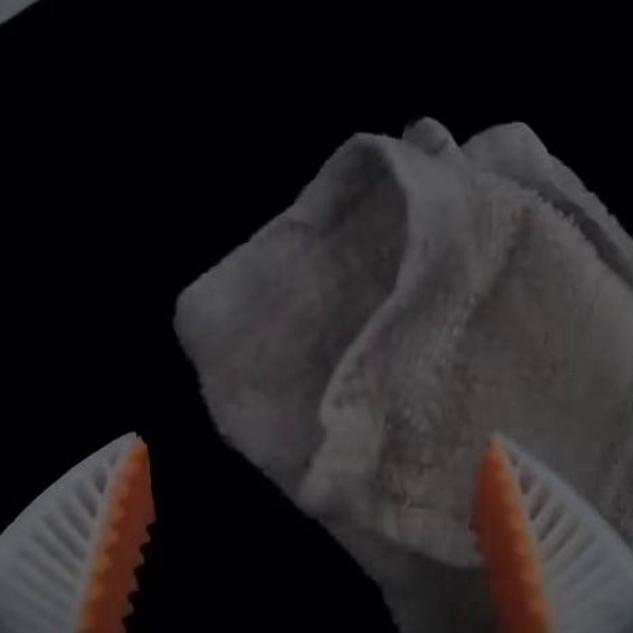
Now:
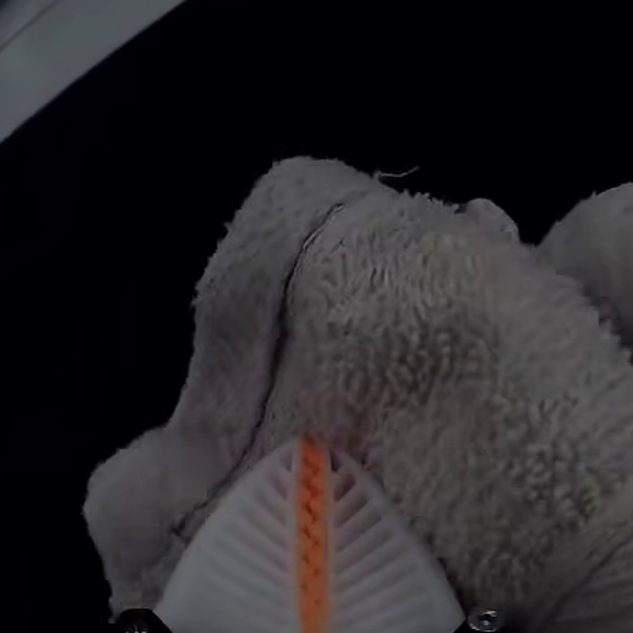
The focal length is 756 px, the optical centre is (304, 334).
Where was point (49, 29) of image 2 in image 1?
out of view
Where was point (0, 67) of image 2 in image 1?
out of view
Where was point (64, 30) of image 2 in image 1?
out of view
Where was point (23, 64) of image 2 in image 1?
out of view
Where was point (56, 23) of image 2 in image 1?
out of view
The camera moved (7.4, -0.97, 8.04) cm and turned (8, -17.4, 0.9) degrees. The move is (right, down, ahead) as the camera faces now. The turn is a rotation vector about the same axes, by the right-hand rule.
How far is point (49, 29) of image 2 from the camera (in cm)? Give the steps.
In image 1: out of view, so can't triangulate
Estimated depth: about 44.4 cm
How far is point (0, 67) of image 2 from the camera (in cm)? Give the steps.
In image 1: out of view, so can't triangulate
Estimated depth: about 45.8 cm
